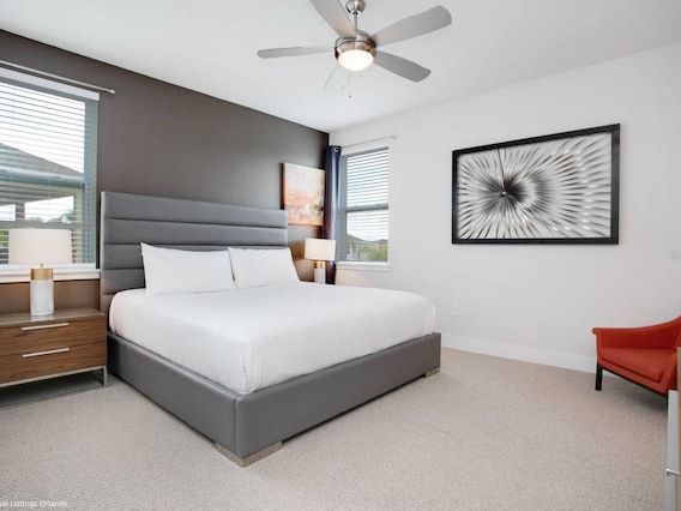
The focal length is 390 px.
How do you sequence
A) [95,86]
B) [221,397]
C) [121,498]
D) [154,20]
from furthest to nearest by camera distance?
[95,86]
[154,20]
[221,397]
[121,498]

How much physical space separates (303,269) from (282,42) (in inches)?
112

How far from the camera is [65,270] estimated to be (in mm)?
3255

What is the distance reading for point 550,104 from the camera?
359 centimetres

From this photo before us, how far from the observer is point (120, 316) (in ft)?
10.1

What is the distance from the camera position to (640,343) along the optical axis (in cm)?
288

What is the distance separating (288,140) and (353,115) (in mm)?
880

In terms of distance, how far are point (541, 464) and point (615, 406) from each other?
3.79 ft

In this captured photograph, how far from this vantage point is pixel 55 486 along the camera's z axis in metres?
1.75

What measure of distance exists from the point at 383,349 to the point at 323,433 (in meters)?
0.75

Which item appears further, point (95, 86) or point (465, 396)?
point (95, 86)

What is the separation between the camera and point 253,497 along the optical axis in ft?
5.59

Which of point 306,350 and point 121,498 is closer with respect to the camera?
point 121,498

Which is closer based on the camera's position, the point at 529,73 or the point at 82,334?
the point at 82,334

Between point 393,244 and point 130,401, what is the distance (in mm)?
3175

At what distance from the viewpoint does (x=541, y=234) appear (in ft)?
12.0

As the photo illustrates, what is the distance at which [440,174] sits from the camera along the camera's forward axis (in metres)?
4.38

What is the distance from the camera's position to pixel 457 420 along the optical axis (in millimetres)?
2460

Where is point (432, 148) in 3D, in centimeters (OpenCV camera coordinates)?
(104, -122, 444)

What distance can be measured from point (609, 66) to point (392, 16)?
2.00 m

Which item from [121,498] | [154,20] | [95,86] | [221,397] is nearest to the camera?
[121,498]

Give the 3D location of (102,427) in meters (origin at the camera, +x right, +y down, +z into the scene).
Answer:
(-1.39, 1.01, 2.32)

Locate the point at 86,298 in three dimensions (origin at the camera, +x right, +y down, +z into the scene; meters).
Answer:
(-2.18, 0.37, 3.40)
